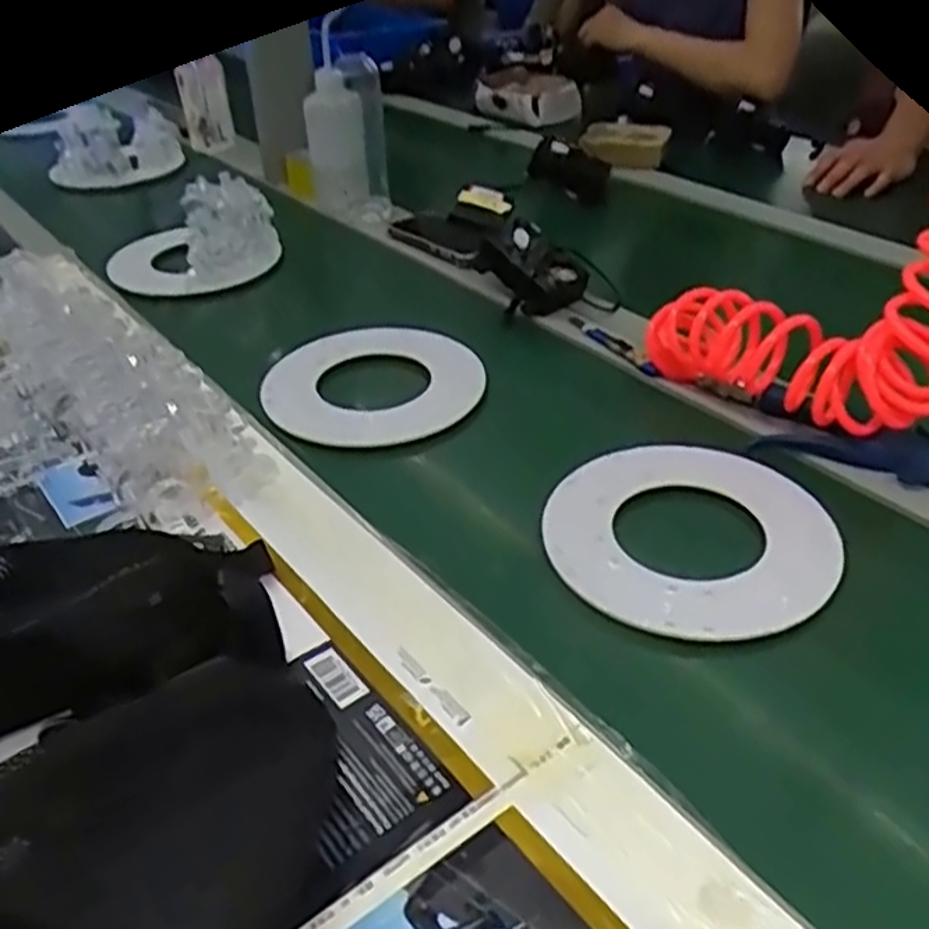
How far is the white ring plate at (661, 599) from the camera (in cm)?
58.9
